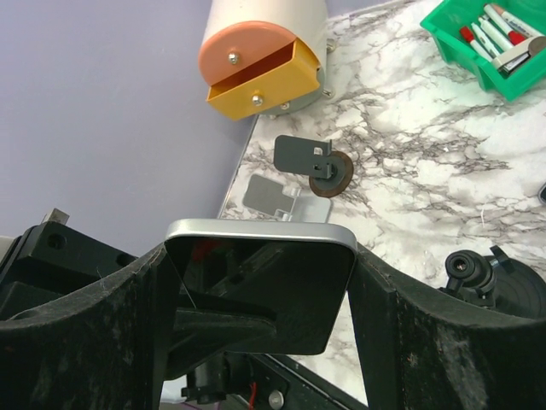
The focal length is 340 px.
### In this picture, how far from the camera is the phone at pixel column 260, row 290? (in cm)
14 centimetres

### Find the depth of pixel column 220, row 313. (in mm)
159 millimetres

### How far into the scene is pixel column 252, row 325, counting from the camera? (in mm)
160 millimetres

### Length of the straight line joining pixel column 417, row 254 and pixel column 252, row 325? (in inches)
16 inches

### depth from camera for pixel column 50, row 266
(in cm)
15 centimetres

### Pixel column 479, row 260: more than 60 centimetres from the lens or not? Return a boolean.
false

